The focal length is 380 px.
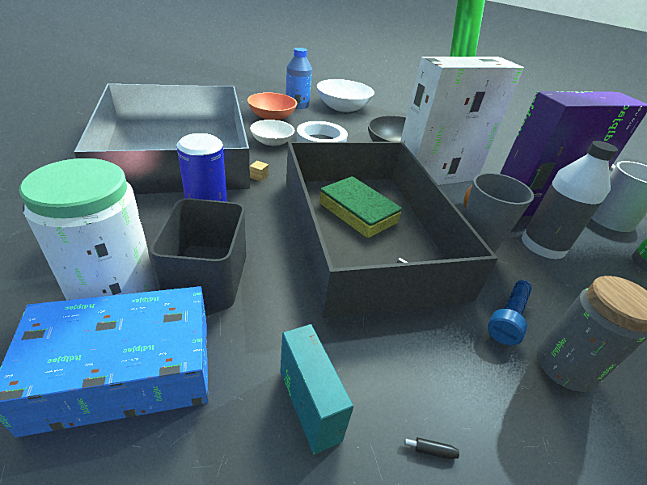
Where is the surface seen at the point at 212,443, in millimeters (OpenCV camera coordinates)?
(-95, 171, 323)

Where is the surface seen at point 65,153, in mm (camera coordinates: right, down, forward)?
(-446, -153, 655)

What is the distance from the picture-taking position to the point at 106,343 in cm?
32.2

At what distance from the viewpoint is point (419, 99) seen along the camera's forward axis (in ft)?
2.003

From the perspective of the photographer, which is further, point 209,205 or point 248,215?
point 248,215

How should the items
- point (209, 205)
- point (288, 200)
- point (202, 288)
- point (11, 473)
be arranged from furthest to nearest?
point (288, 200) > point (209, 205) > point (202, 288) > point (11, 473)

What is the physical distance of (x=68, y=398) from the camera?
11.59 inches

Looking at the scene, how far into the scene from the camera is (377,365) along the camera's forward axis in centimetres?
39.7

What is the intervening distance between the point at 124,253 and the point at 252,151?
1.370 feet

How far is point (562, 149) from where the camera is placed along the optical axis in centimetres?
57.4

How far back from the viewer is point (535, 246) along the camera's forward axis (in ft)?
1.879

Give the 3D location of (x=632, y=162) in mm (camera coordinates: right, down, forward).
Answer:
(528, -136, 647)

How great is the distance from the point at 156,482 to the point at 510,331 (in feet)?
1.215

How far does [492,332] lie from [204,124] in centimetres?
67.0

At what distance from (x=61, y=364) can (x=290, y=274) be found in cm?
25.5

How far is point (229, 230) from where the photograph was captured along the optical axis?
490 mm

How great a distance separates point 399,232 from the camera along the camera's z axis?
0.576m

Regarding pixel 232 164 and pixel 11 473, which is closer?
pixel 11 473

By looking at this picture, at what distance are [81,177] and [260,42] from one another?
1241 millimetres

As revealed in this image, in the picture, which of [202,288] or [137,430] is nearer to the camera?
[137,430]

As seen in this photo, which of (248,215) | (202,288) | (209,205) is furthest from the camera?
(248,215)

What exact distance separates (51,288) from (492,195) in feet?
1.880

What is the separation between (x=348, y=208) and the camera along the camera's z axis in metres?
0.562
